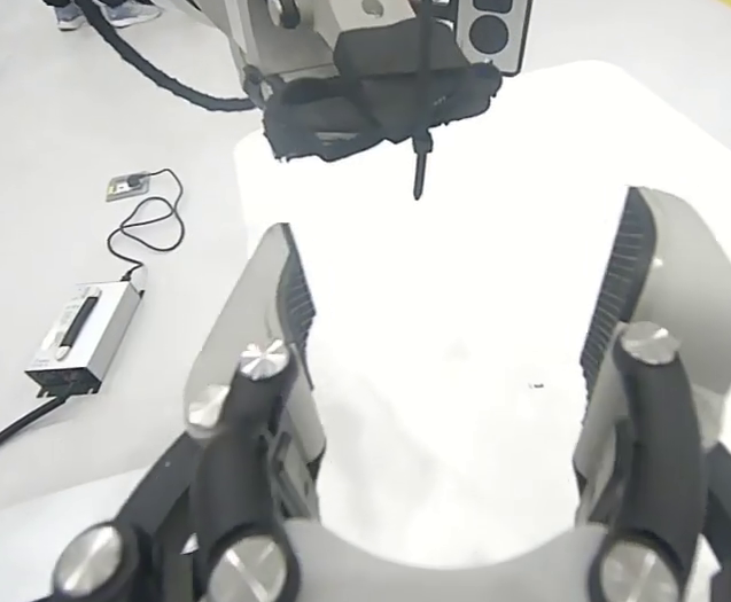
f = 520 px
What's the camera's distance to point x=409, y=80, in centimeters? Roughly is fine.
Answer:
11 cm
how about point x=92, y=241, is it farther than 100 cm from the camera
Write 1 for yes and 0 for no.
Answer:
1
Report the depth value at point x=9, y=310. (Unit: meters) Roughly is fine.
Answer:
1.52 m
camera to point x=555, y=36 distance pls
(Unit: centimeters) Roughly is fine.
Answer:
210 cm
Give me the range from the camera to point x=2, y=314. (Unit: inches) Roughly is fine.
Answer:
60 in
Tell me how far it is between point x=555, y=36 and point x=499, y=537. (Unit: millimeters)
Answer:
2354 mm
